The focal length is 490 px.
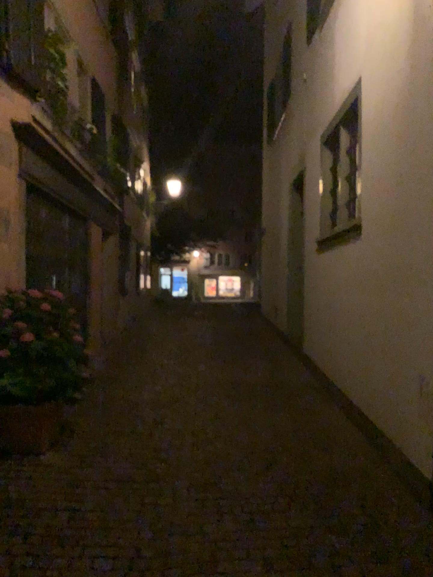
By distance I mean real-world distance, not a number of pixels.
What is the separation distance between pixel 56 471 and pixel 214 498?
118 centimetres

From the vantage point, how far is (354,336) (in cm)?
452

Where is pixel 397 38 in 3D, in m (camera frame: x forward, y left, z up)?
(3.43, -1.28, 1.72)

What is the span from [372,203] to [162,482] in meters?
2.71

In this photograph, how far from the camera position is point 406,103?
3309mm

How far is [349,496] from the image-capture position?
10.1 feet

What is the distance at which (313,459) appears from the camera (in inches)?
144

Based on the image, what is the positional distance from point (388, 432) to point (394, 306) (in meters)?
0.96

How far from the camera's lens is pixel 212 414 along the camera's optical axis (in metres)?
4.78

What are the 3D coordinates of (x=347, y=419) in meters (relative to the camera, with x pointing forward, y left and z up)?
(4.46, -1.21, -1.26)

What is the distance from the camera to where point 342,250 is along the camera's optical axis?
4.98 m

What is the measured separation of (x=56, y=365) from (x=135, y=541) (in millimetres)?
1677

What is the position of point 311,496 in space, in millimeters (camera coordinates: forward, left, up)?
(3113, -612, -1368)

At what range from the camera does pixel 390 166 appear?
3.62 meters

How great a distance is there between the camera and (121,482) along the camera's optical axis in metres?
3.35

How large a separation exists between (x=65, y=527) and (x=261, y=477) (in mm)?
1333

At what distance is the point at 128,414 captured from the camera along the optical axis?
187 inches
